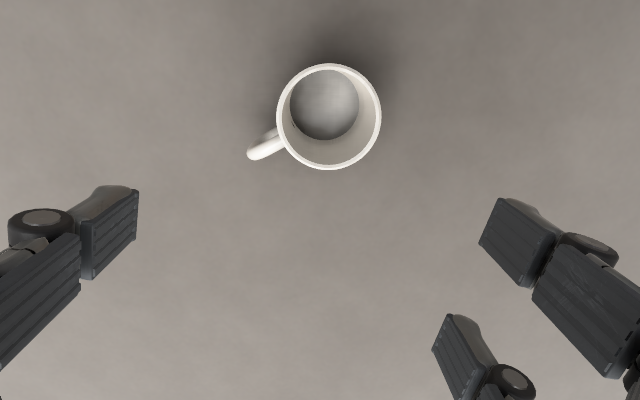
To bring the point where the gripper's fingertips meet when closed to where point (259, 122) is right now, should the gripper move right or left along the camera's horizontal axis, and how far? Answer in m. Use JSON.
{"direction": "left", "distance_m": 0.052}

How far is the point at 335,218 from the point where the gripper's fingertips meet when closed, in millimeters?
246

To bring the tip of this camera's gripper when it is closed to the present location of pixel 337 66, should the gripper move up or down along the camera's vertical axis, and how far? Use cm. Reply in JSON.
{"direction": "up", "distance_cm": 11.0}

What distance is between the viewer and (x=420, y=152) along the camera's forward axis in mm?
368

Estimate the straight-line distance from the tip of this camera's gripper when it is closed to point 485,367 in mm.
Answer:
76

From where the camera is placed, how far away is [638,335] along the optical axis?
0.081 m

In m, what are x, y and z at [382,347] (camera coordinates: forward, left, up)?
(0.454, -0.076, -0.179)

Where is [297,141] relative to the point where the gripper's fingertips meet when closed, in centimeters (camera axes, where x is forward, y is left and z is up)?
(16.1, 1.4, 6.7)

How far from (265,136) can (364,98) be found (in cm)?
9.2

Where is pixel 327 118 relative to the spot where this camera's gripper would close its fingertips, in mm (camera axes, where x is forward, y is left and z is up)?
(201, -12, 94)

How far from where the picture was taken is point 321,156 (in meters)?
0.302

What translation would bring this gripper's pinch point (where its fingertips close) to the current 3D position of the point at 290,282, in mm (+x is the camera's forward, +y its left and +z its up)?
(271, 28, -73)

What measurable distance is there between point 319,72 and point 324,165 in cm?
10.1

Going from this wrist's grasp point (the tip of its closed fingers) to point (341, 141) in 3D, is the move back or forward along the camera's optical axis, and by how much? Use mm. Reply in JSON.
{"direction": "forward", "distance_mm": 190}

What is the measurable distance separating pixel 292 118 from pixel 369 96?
0.311 ft

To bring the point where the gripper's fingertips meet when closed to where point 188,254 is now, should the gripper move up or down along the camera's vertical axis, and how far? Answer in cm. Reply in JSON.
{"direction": "down", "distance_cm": 4.0}

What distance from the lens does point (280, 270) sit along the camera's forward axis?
0.411 m

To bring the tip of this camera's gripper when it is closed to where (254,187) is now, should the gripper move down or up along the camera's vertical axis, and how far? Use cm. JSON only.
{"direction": "up", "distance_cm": 3.1}

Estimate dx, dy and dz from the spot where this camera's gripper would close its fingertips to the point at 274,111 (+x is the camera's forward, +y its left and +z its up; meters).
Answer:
(0.204, 0.038, 0.102)

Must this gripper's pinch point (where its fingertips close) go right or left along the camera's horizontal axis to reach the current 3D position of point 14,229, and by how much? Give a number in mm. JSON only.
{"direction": "left", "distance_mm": 73}
